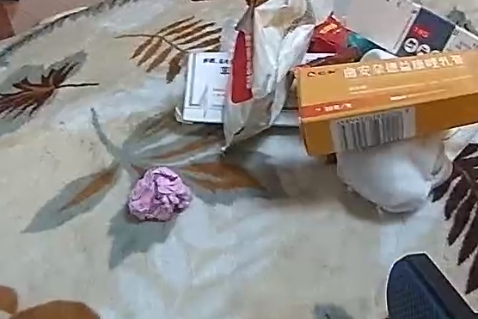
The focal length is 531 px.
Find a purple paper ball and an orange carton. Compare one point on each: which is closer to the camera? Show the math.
Purple paper ball: pixel (161, 195), depth ≈ 28.7 cm
Orange carton: pixel (397, 100), depth ≈ 23.7 cm
Comparison: 23.7 < 28.7
Closer to the camera: orange carton
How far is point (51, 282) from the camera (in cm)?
26.1
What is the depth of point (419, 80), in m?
0.244
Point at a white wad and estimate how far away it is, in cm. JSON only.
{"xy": [388, 178], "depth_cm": 25.0}
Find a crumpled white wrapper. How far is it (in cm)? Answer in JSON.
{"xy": [268, 66], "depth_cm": 31.3}
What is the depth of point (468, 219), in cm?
23.8
